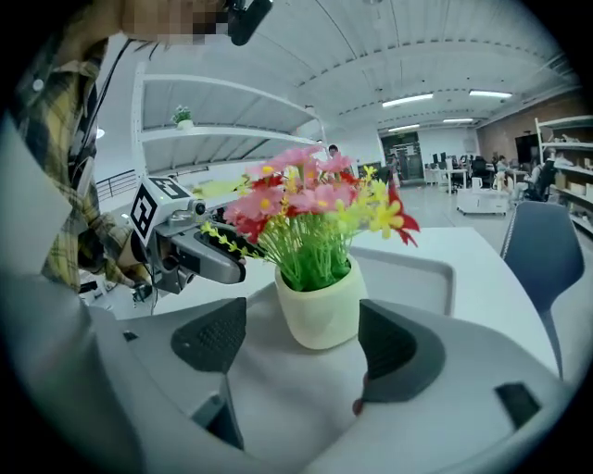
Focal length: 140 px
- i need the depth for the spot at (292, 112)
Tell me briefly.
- About 138 centimeters.
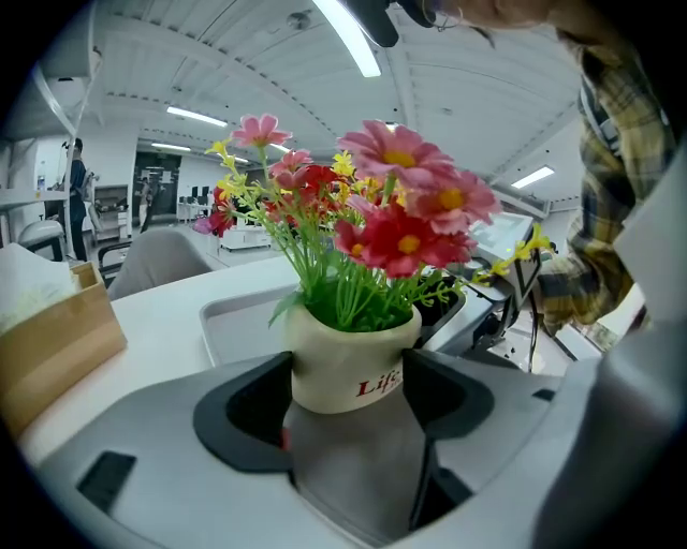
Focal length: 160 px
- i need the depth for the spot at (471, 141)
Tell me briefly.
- About 201 centimeters.
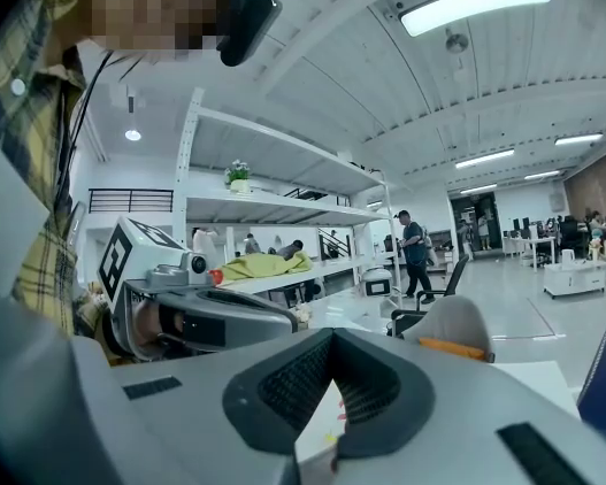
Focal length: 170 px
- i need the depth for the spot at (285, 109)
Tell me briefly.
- About 176 centimeters.
